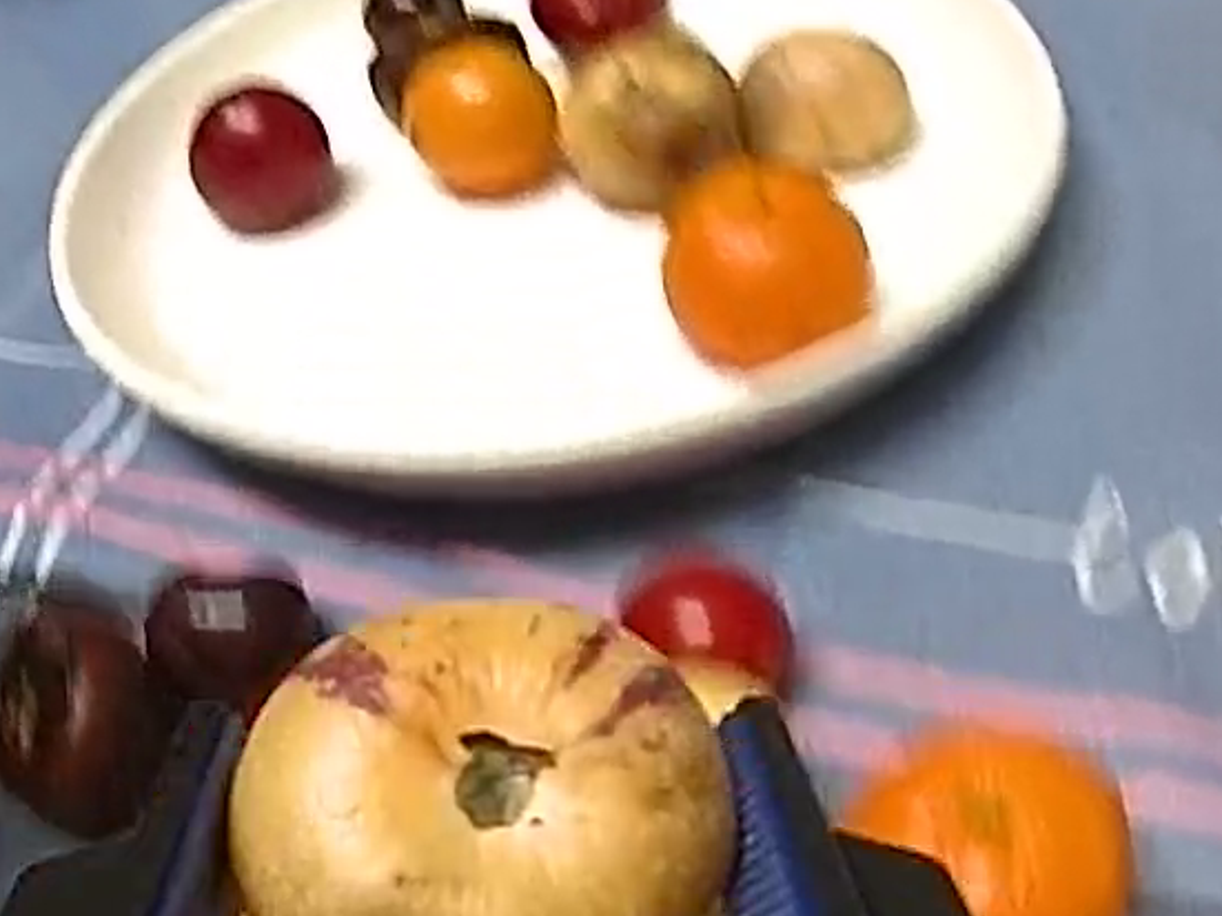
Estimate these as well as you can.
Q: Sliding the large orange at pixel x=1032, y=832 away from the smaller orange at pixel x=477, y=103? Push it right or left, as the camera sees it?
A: Right.
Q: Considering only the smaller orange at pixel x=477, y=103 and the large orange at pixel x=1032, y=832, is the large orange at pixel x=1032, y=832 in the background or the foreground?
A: The foreground.
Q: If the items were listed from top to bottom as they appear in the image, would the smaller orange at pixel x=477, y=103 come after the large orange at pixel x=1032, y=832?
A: No.
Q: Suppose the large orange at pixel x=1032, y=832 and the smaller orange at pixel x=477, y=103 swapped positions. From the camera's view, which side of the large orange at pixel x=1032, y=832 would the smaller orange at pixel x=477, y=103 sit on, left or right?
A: Right.
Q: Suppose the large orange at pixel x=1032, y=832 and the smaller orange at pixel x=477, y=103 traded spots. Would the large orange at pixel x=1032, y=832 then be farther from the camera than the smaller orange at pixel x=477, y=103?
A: Yes.
